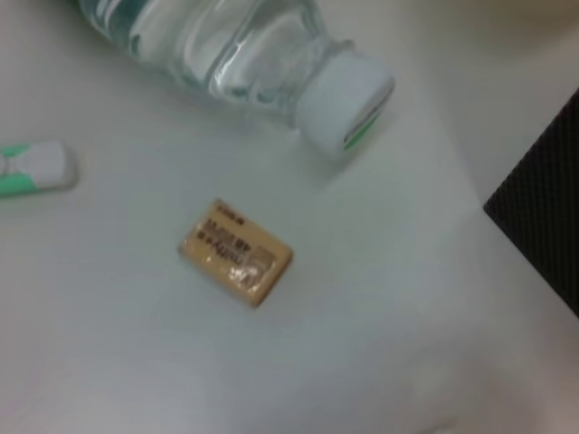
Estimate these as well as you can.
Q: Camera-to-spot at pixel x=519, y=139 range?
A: 24.2 centimetres
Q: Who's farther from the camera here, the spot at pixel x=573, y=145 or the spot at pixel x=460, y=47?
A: The spot at pixel x=460, y=47
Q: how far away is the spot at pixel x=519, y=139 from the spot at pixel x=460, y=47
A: 4.1 centimetres
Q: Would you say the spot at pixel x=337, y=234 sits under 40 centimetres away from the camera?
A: Yep
